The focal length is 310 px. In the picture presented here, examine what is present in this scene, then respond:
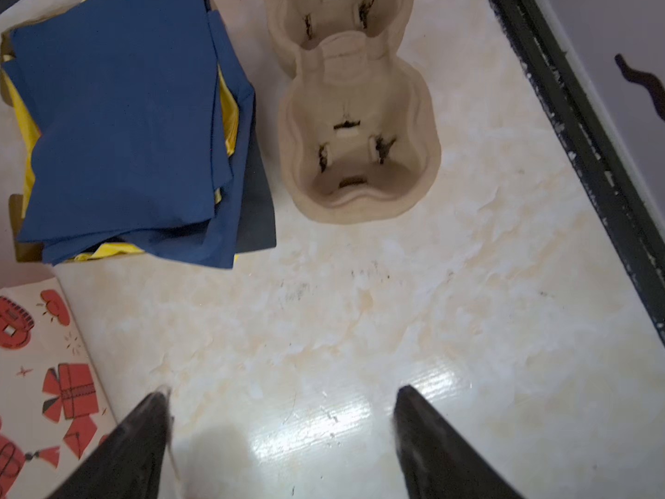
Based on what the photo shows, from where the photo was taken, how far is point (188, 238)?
0.227m

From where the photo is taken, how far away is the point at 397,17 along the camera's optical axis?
22.0cm

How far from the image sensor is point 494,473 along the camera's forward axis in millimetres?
71

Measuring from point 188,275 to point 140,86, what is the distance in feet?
0.561

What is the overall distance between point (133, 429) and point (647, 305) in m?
0.389

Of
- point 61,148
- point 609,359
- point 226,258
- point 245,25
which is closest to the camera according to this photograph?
point 226,258

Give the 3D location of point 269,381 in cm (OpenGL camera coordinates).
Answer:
(-6.4, -12.0, -30.7)

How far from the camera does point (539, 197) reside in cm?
30.3

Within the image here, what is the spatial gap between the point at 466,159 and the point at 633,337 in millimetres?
191

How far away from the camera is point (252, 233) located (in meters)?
0.241

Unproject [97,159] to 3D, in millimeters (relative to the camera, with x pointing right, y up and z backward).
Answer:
(-212, 76, -246)

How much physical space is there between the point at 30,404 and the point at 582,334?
458 mm

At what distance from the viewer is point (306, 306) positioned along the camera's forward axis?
0.998 feet

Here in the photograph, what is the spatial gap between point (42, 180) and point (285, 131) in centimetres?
23.9

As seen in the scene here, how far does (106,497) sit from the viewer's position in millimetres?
61

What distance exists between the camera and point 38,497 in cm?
20.4

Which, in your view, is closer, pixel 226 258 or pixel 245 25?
pixel 226 258

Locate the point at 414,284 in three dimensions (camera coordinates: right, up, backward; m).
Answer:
(0.071, -0.029, -0.305)

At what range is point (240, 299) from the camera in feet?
0.994

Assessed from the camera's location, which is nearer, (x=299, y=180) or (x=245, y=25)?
(x=299, y=180)

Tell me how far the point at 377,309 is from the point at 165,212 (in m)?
0.208

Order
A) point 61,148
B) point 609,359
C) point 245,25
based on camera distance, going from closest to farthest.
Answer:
1. point 61,148
2. point 245,25
3. point 609,359
